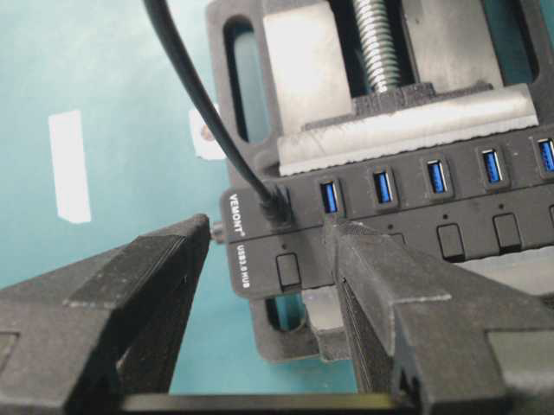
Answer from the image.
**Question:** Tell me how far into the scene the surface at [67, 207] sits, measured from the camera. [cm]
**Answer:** Around 29.7 cm.

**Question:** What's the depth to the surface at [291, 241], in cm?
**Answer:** Around 21.8 cm.

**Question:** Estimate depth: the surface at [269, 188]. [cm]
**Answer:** Around 19.9 cm.

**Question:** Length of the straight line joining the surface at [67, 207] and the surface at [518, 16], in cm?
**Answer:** Around 24.7 cm.

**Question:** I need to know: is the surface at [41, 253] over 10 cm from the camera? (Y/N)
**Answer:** Y.

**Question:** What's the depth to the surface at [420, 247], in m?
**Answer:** Around 0.211 m.

